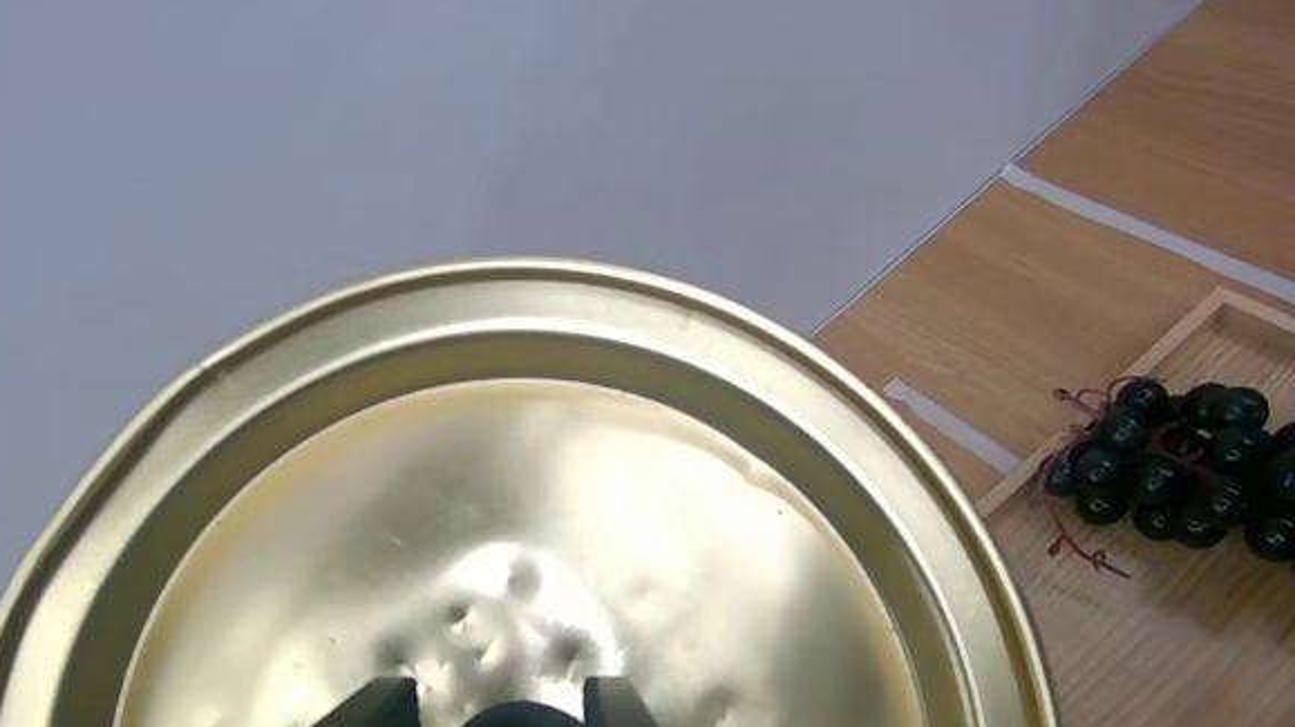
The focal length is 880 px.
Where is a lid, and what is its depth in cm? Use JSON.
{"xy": [481, 479], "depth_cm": 15.0}
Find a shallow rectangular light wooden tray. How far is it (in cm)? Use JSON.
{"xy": [1173, 658], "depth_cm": 36.2}
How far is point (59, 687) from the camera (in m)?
0.138
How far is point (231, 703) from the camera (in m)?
0.147
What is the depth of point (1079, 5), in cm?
47.9
